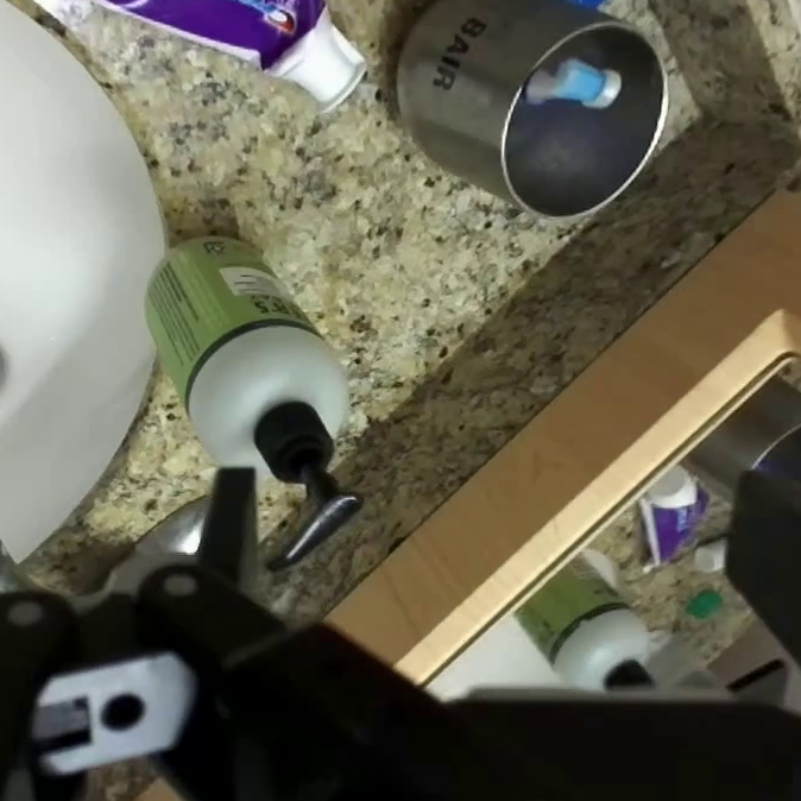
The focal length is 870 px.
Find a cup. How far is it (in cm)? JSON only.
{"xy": [459, 114], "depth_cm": 34.7}
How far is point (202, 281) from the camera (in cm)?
37.8
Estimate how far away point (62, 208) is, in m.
0.452
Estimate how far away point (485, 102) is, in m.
0.331
